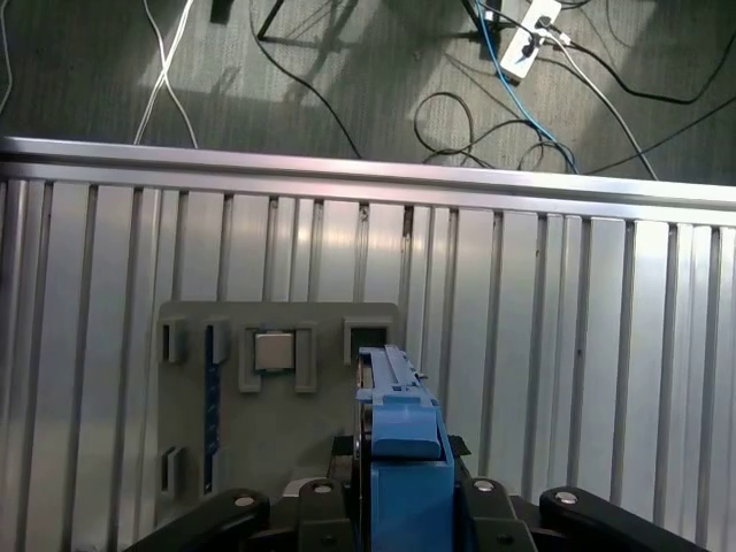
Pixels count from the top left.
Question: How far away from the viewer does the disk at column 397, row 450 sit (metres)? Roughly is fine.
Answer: 0.12m

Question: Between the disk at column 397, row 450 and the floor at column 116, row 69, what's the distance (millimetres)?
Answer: 1475mm

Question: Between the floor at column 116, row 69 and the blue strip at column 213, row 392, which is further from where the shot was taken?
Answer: the floor

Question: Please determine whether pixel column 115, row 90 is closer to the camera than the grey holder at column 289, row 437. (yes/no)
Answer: no

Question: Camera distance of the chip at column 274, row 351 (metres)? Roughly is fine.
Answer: 0.38m

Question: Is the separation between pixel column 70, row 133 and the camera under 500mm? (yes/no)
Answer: no

